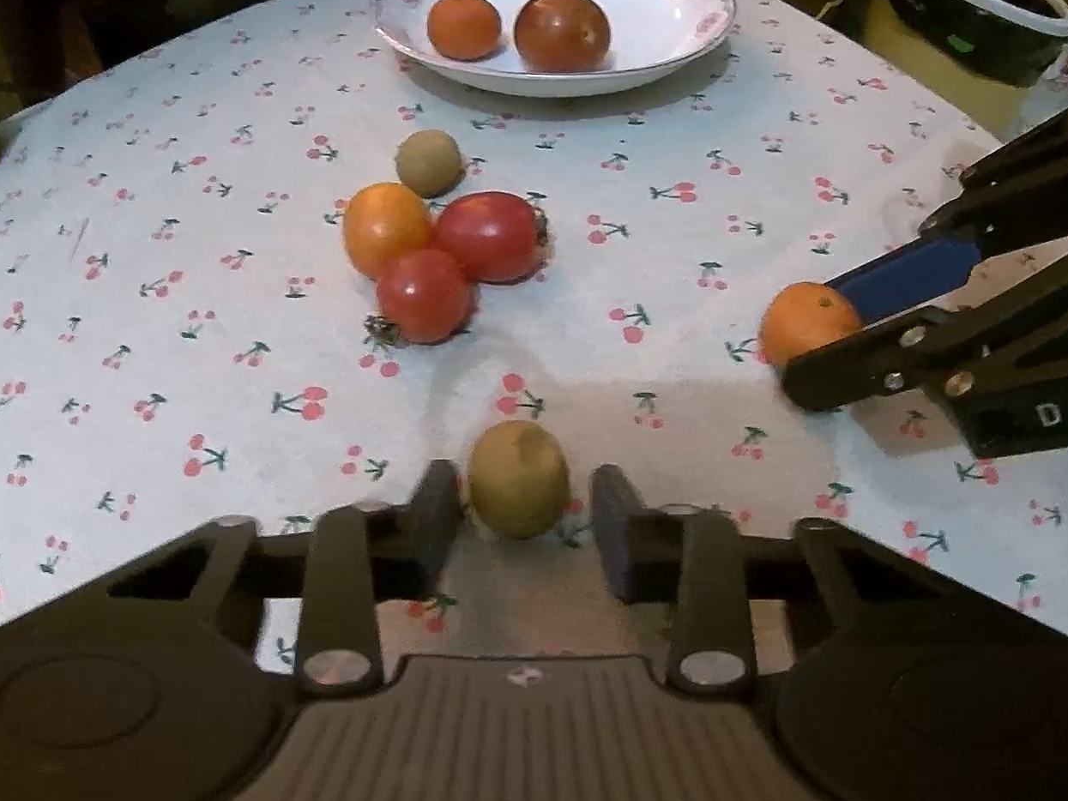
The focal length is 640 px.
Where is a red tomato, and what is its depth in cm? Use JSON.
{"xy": [491, 231], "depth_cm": 20.0}
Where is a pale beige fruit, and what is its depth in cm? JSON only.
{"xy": [515, 475], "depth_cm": 14.4}
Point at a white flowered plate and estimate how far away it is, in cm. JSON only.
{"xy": [668, 7], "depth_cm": 31.0}
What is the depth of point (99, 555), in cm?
15.3
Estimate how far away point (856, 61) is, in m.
0.30
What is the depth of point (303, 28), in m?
0.34
